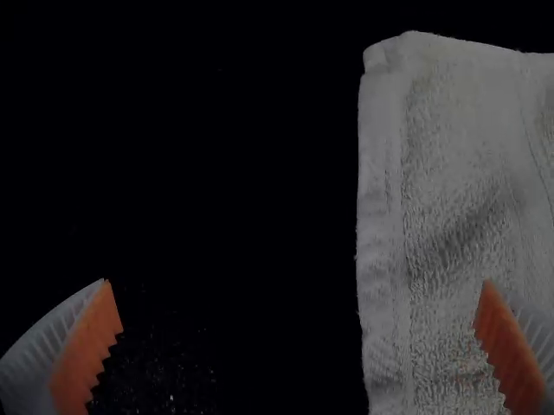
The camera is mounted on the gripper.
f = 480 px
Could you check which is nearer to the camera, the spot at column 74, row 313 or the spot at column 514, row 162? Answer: The spot at column 74, row 313
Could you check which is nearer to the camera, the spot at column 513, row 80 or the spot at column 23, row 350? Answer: The spot at column 23, row 350
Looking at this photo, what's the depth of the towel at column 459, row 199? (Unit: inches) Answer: 7.1 in
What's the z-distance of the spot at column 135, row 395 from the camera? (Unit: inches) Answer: 6.4 in
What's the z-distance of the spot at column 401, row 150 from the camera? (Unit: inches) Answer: 7.3 in
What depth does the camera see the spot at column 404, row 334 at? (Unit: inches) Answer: 6.6 in
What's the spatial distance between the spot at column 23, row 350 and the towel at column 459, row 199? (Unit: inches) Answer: 6.4 in
